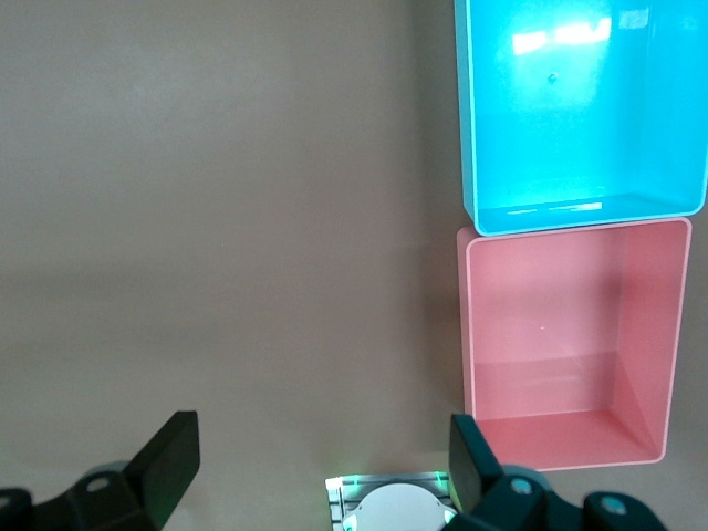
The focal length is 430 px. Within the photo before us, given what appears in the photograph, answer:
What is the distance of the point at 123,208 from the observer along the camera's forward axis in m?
0.553

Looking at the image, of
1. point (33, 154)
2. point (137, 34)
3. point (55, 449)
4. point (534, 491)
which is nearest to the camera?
point (534, 491)

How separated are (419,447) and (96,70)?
26.38 inches

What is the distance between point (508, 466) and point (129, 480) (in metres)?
0.554

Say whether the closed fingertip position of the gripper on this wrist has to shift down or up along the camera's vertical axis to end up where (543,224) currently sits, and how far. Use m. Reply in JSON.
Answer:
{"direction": "up", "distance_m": 0.107}

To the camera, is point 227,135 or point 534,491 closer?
point 534,491

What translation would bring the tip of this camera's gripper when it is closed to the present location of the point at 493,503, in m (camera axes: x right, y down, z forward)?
(0.043, -0.005, -0.065)

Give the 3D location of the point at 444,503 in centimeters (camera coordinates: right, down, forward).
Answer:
(14.0, 38.0, 68.2)

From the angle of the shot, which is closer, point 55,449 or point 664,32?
point 664,32

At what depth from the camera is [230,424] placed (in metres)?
0.646

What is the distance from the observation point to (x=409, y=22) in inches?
19.16

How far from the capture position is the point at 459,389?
624mm

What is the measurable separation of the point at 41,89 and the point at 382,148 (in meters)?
0.418

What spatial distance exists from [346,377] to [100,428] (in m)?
0.392

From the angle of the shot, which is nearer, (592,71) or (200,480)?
(592,71)

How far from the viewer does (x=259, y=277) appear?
578 mm

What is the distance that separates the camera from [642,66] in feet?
1.642

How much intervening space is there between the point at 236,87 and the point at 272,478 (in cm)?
57.4

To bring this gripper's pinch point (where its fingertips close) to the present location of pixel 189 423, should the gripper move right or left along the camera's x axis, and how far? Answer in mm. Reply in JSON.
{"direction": "left", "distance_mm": 45}

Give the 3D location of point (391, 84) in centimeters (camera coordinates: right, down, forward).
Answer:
(4.1, -21.7, 50.6)

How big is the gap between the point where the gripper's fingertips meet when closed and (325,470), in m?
0.570

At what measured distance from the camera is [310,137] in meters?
0.525

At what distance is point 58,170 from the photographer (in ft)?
1.773

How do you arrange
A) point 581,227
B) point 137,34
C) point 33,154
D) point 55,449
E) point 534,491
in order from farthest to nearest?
point 55,449
point 33,154
point 137,34
point 581,227
point 534,491

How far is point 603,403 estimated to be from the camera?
63.2 centimetres

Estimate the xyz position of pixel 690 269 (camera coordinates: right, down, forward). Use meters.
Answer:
(0.447, 0.003, 0.567)

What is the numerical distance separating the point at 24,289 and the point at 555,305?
2.410 ft
